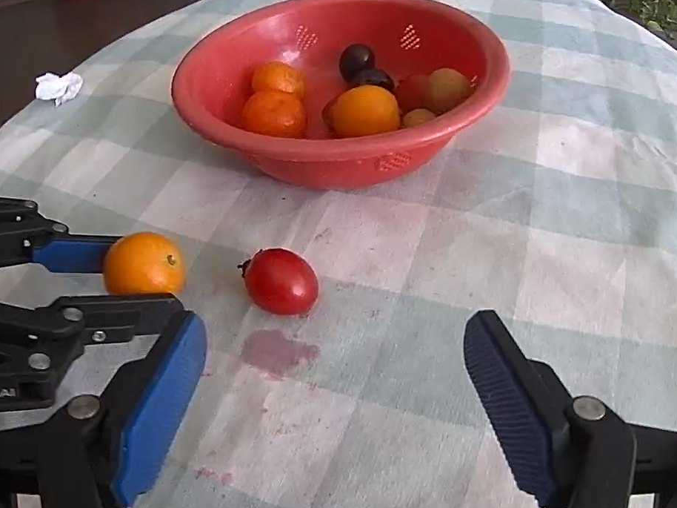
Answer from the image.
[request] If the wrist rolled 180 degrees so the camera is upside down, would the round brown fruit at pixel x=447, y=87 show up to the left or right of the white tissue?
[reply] left
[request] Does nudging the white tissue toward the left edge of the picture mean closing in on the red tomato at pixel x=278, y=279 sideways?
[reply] no
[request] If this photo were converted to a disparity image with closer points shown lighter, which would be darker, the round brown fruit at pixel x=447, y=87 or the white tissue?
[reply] the white tissue
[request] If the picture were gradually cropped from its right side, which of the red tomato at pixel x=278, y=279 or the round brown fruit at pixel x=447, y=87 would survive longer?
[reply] the red tomato
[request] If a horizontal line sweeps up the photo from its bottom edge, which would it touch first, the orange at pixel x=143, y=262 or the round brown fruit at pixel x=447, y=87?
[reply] the orange
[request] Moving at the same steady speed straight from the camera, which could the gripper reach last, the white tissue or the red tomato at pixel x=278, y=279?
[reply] the white tissue
